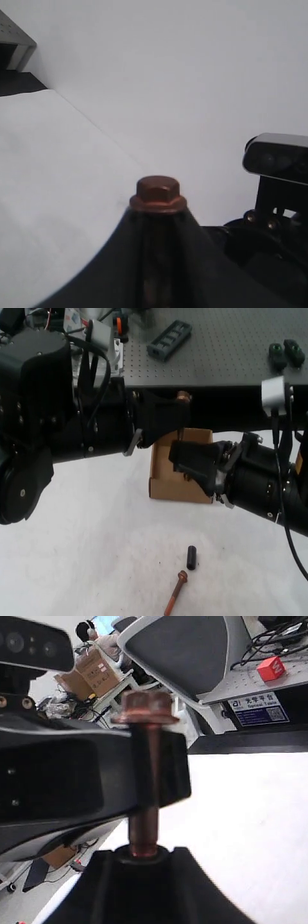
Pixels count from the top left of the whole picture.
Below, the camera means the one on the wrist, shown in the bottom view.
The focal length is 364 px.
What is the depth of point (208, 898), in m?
0.091
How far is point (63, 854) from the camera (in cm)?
216.9
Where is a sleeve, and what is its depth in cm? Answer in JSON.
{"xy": [139, 914], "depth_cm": 10.6}
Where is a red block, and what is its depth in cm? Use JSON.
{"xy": [269, 668], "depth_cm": 65.3}
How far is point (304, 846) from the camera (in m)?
0.405
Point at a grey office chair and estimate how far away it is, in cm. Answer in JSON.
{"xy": [182, 649], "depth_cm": 119.2}
